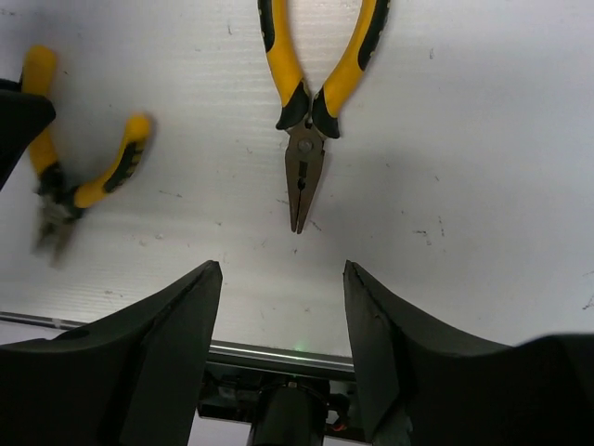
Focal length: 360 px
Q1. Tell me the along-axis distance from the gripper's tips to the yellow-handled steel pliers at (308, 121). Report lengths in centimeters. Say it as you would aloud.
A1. Eight centimetres

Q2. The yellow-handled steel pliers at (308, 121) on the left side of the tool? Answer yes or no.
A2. No

